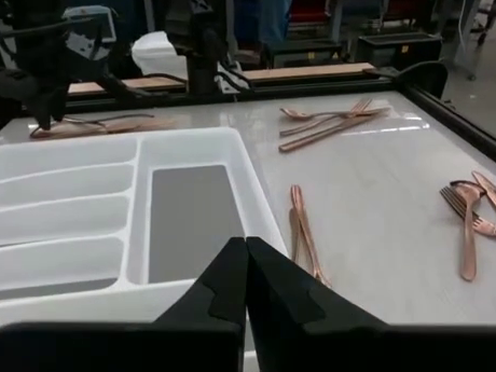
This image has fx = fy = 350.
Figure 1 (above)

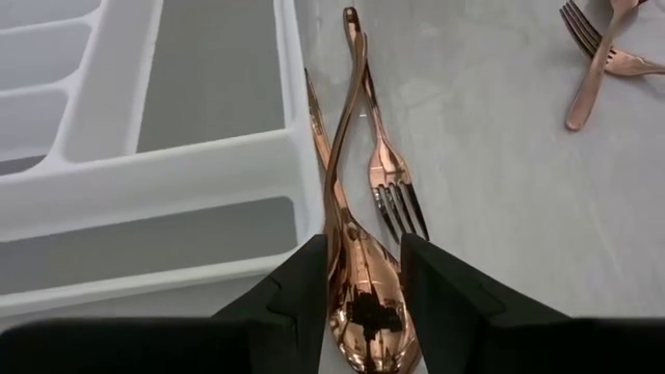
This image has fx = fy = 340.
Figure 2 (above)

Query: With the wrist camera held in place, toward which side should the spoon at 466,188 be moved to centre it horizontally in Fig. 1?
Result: Left.
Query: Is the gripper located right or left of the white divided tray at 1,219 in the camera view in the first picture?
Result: Right.
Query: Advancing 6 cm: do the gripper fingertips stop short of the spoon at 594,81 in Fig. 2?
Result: Yep.
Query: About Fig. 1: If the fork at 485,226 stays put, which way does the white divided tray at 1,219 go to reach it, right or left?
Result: Right.
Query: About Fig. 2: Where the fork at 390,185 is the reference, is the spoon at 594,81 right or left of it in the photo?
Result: Right.
